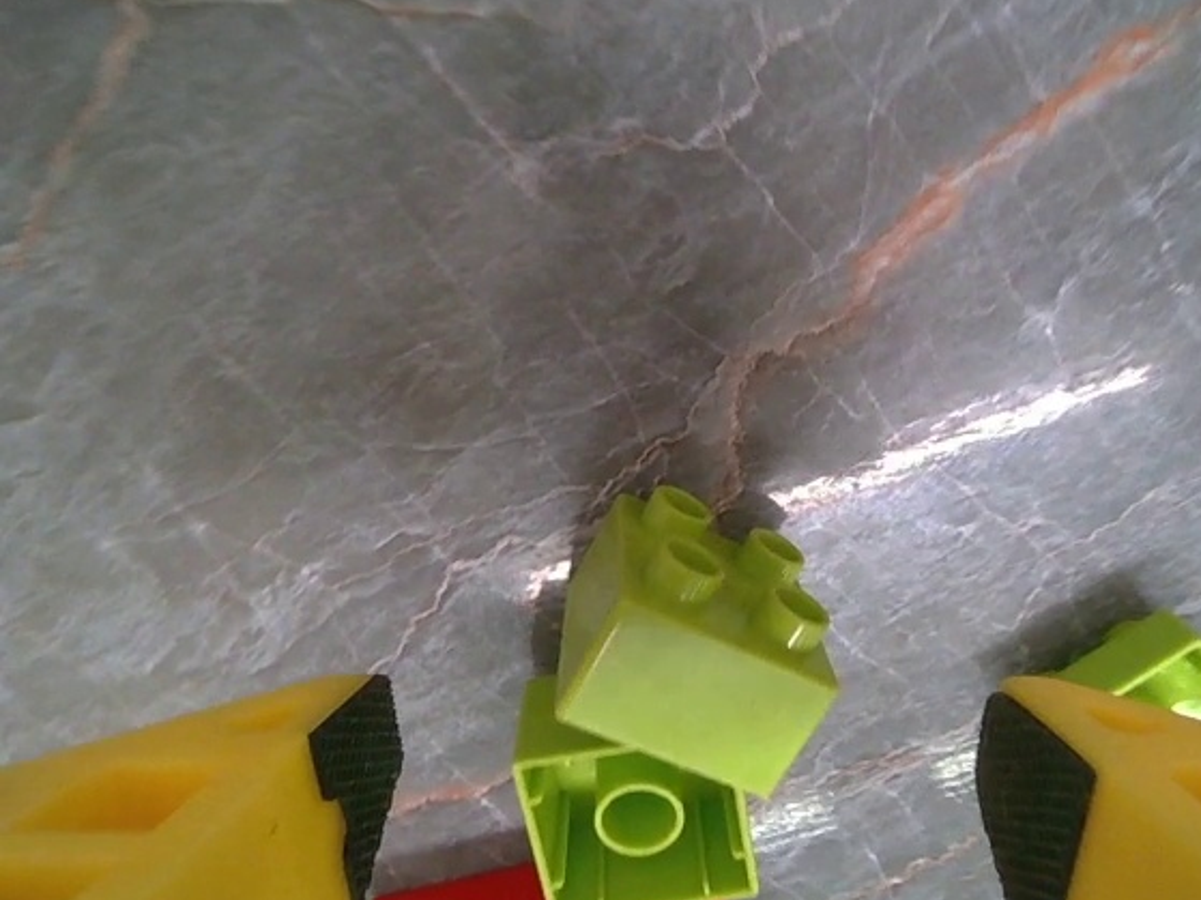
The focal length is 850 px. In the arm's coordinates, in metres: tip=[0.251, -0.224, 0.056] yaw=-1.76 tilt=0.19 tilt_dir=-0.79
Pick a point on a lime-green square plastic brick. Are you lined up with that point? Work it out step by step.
Lime-green square plastic brick: pixel (699, 641)
Spot straight below the gripper: (679, 661)
Gap right in the image: about 0.003 m
Gap up in the image: about 0.003 m
Image right, in the arm's axes = (cos(yaw), sin(yaw)) = (cos(-1.76), sin(-1.76)) = (-0.188, -0.982)
Image up, in the arm's axes = (-sin(yaw), cos(yaw)) = (0.982, -0.188)
Move = gap right * image right + gap up * image up = 0.003 * (-0.188, -0.982) + 0.003 * (0.982, -0.188) = (0.002, -0.004) m
Target = tip + move = (0.251, -0.224) + (0.002, -0.004) = (0.253, -0.228) m
Distance to move = sqrt(0.002^2 + (-0.004)^2) = 0.004 m
Lined up (within 0.02 m)? 0.004 < 0.02, so yes
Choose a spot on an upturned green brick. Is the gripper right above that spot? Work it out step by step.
Upturned green brick: pixel (639, 821)
Spot straight below the gripper: (679, 661)
Gap right in the image: about -0.006 m
Gap up in the image: about -0.036 m
Image right, in the arm's axes = (cos(yaw), sin(yaw)) = (cos(-1.76), sin(-1.76)) = (-0.188, -0.982)
Image up, in the arm's axes = (-sin(yaw), cos(yaw)) = (0.982, -0.188)
Move = gap right * image right + gap up * image up = -0.006 * (-0.188, -0.982) + (-0.036) * (0.982, -0.188) = (-0.034, 0.013) m
Target = tip + move = (0.251, -0.224) + (-0.034, 0.013) = (0.217, -0.211) m
Distance to move = sqrt((-0.034)^2 + 0.013^2) = 0.036 m
Lined up (within 0.02 m)? 0.036 >= 0.02, so no
